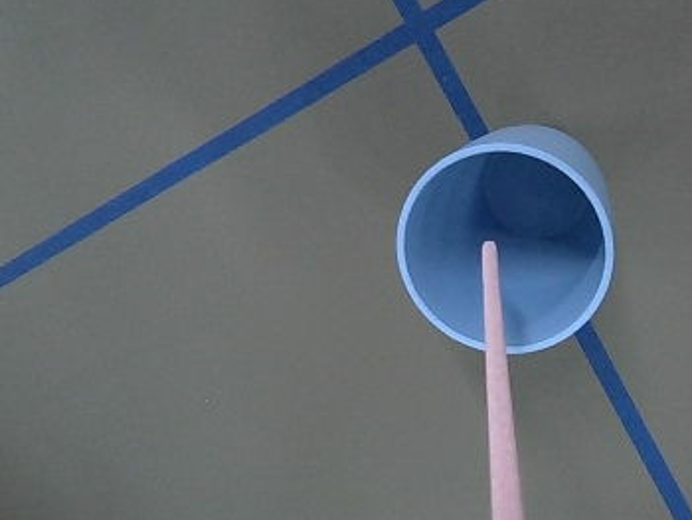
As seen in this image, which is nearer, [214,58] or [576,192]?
[576,192]

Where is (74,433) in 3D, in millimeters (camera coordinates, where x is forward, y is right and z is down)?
(554, -158, 102)

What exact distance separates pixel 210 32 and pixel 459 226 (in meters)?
0.156

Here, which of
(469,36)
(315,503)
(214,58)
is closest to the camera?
(469,36)

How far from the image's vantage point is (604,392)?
17.24 inches

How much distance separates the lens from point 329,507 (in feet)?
1.683

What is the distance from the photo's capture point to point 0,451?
57.7 cm

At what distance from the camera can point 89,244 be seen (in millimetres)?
507

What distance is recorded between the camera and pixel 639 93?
389mm

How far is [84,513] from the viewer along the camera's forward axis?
57.2cm

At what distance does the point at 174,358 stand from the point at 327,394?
0.088 metres

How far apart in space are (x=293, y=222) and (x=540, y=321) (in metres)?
0.159

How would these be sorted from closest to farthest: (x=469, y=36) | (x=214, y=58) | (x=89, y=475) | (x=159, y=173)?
(x=469, y=36)
(x=214, y=58)
(x=159, y=173)
(x=89, y=475)

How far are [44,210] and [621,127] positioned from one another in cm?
30.6

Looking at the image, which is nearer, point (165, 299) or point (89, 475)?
point (165, 299)

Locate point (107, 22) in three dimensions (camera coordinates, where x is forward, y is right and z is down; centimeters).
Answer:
(46.3, -11.5, -11.6)

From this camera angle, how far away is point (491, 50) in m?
0.405

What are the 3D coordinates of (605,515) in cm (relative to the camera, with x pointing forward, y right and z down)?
(45.8, 13.3, 13.2)

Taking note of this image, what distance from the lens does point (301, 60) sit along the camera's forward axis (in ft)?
1.430

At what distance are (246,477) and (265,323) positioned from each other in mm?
98

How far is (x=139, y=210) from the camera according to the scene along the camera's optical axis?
19.31 inches

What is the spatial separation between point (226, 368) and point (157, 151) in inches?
4.78

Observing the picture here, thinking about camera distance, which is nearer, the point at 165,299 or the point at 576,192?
the point at 576,192
